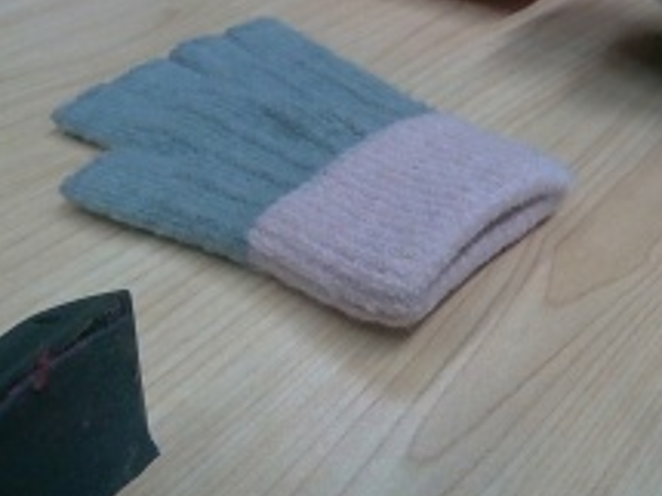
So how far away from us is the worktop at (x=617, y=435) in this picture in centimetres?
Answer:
Close to 13.6 cm.
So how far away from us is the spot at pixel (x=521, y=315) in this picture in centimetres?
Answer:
Close to 16.4 cm.
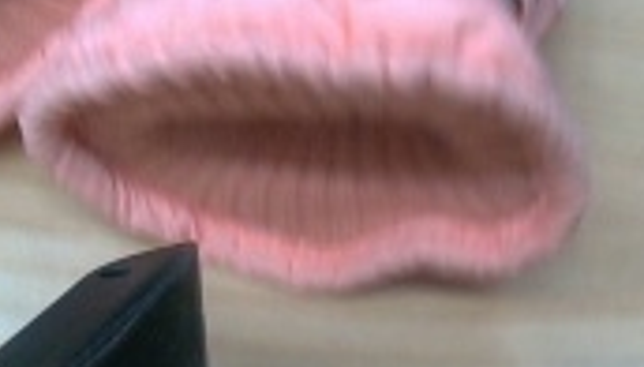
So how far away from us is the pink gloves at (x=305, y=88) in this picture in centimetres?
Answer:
Close to 12.7 cm.
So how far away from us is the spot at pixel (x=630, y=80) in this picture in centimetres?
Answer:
Close to 20.7 cm.
